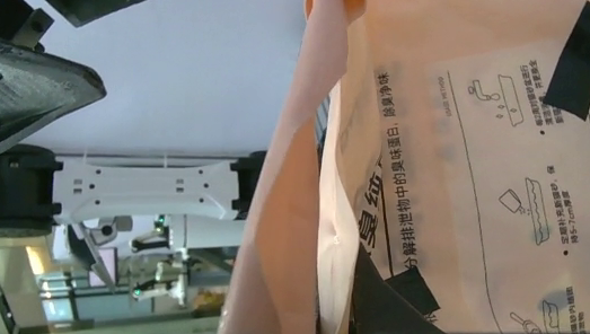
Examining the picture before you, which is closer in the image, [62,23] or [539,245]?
[539,245]

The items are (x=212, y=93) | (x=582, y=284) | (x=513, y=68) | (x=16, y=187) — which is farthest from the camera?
(x=212, y=93)

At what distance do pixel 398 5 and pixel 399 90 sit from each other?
3.9 centimetres

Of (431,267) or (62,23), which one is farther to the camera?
(62,23)

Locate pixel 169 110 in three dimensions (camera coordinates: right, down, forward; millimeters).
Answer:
(-221, -102, 915)

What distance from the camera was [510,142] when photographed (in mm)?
179

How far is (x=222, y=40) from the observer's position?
0.838 metres

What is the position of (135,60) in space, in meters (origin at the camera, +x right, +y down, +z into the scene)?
(-0.253, -0.172, 0.830)

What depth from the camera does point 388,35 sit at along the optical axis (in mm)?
192

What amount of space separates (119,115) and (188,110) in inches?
4.63

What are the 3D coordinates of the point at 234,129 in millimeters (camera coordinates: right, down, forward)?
(-115, -74, 983)

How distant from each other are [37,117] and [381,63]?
0.438ft

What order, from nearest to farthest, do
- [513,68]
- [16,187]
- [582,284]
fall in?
[582,284]
[513,68]
[16,187]

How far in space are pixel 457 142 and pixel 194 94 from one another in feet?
2.527

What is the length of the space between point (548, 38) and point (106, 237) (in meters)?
0.860

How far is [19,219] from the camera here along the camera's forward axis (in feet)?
1.724

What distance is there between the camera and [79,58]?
0.805 m

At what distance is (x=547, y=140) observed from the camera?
0.583 feet

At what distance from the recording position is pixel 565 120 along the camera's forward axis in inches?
7.04

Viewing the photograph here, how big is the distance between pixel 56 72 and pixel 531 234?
0.585 ft

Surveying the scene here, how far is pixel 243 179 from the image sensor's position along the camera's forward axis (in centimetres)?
60.6

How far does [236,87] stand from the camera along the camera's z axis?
2.992ft
